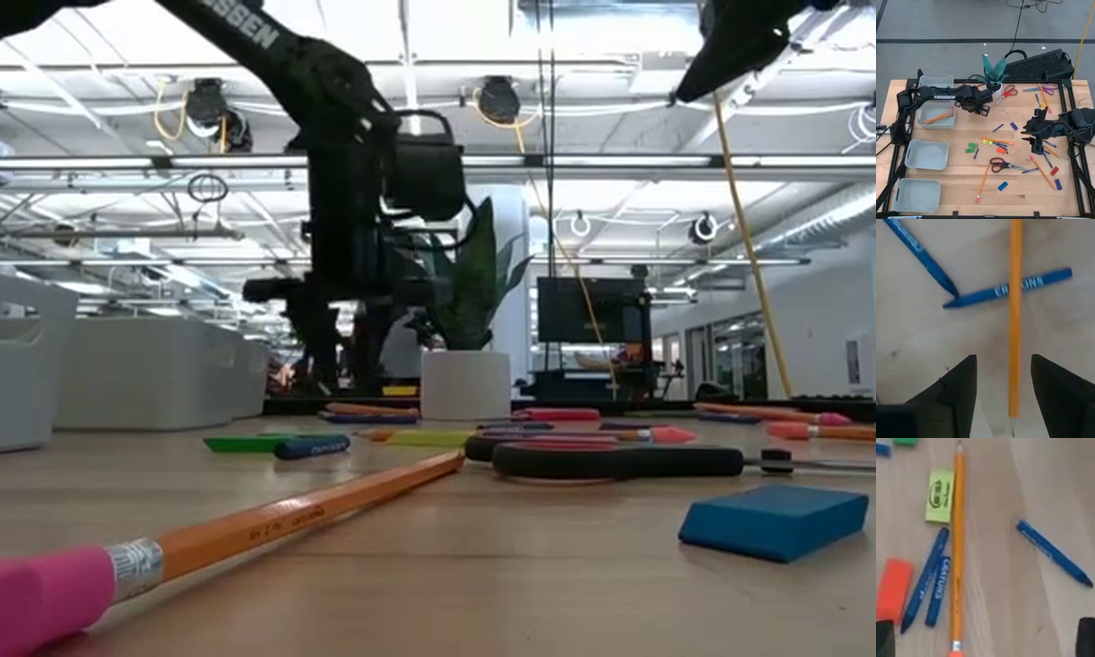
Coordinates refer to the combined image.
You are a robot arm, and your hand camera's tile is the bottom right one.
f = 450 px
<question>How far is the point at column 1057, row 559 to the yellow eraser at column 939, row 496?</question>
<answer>I get 10.5 cm.</answer>
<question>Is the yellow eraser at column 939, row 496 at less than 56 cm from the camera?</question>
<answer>yep</answer>
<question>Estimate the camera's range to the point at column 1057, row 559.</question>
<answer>35.0 cm from the camera.</answer>
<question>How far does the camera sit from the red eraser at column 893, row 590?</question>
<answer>I'd estimate 32.0 cm.</answer>
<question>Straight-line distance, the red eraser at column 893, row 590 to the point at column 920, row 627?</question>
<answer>approx 3.4 cm</answer>
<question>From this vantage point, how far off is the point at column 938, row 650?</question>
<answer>About 31.4 cm.</answer>
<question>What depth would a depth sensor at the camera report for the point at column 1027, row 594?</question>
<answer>Maybe 34.0 cm.</answer>
